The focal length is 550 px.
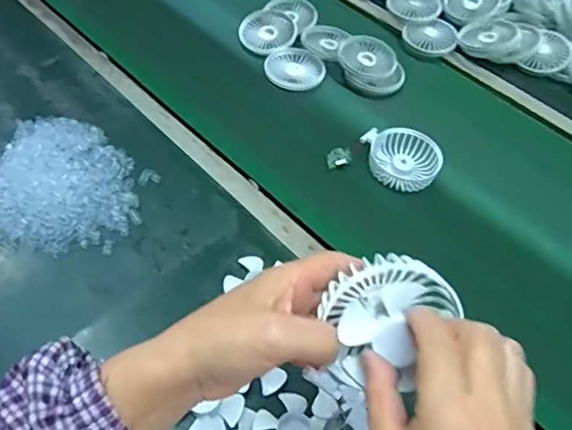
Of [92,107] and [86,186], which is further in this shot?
[92,107]

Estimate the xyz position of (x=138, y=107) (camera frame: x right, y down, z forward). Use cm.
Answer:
(-20.3, -14.8, 74.8)

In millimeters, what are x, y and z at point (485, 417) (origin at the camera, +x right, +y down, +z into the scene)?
(100, 102, 276)

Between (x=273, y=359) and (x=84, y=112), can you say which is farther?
(x=84, y=112)

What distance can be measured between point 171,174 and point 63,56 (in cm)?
29.5

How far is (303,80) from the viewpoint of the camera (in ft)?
2.771

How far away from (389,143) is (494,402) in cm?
49.7

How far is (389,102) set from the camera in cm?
87.0

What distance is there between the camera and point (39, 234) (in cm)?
60.6

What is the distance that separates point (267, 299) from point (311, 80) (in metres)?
0.590

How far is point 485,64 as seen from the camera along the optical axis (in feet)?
2.984

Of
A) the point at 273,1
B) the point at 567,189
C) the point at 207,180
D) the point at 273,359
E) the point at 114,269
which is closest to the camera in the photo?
the point at 273,359

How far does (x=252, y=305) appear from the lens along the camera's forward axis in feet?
1.038

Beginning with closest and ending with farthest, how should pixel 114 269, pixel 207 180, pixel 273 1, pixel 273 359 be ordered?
pixel 273 359
pixel 114 269
pixel 207 180
pixel 273 1

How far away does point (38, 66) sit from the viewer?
79.6 centimetres

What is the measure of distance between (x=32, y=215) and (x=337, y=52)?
0.526 metres

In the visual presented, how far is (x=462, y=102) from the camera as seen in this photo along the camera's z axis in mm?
836

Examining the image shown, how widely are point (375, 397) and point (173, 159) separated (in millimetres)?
465

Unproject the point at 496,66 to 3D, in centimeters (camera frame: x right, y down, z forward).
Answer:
(34.5, -24.2, 90.4)

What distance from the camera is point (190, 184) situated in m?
0.677

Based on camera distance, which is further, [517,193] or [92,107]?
[517,193]

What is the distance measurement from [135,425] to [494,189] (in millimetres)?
697

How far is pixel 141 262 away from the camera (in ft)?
1.967
